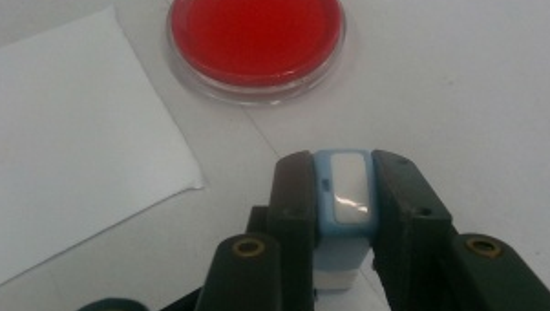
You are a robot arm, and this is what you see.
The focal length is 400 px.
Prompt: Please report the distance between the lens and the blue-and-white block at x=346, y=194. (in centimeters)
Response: 9.0

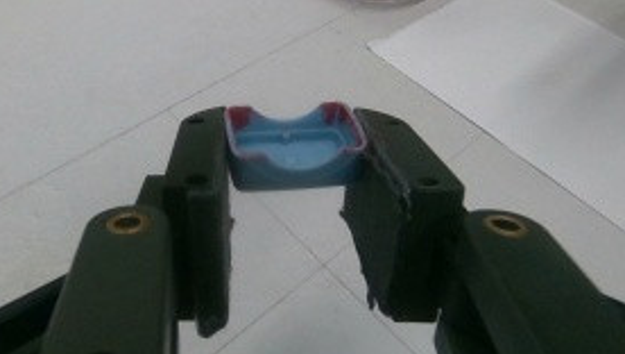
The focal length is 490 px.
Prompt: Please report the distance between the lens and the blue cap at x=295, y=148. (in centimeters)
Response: 8.7

